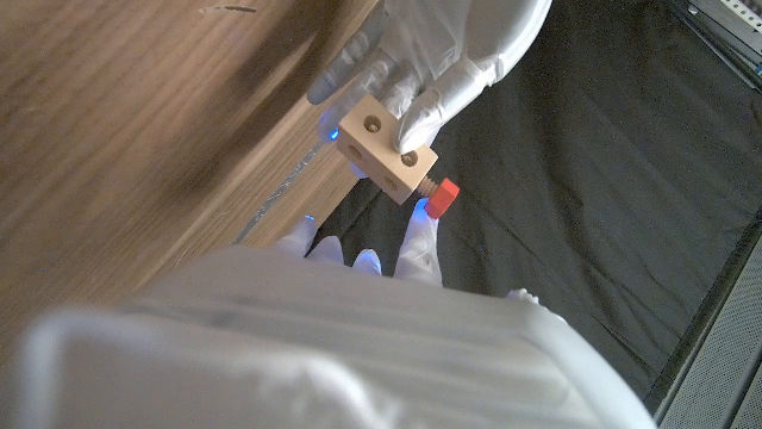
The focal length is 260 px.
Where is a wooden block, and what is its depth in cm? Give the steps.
Pixel: (395, 171)
Edges: (346, 114), (420, 182)
Size in pixels = √((420 - 346)² + (182 - 114)²) = 100 px
Actual size ≈ 5.8 cm
Depth = focal length · actual size / size in pixels = 260 · 5.8 / 100 = 15.1 cm
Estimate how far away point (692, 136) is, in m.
0.69
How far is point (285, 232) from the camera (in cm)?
45.7
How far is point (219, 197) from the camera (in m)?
0.26
